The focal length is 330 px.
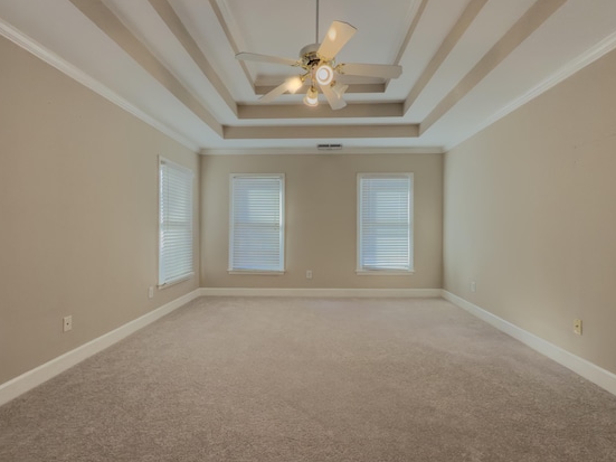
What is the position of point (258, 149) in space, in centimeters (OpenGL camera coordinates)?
(-80, 134, -542)

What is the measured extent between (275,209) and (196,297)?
189 cm

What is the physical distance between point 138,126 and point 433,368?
12.5ft

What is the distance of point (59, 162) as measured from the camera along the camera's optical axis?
264 centimetres

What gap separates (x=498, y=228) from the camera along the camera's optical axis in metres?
3.71

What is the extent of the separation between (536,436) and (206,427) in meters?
1.79

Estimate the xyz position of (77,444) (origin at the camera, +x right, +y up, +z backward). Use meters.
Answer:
(-1.17, -1.09, -1.71)

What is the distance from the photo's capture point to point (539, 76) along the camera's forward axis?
2797 millimetres

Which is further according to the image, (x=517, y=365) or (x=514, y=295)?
(x=514, y=295)

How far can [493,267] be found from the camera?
3827 millimetres

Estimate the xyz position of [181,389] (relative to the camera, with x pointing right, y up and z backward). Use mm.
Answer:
(-869, -1097, -2303)

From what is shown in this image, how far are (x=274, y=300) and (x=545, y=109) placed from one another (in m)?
4.09

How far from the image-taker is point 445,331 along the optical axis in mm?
3590

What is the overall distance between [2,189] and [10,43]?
96 cm

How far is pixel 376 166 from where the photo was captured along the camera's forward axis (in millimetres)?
5391

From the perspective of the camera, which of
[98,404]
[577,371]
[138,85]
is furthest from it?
[138,85]

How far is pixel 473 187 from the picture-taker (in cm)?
428

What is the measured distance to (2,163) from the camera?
218cm

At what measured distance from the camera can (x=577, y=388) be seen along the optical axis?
7.51 ft

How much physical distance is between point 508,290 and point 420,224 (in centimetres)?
200

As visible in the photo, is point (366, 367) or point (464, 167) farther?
point (464, 167)

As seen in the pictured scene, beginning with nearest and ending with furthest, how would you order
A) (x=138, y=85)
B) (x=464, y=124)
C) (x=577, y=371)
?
(x=577, y=371) < (x=138, y=85) < (x=464, y=124)

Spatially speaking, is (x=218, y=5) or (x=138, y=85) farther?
(x=138, y=85)
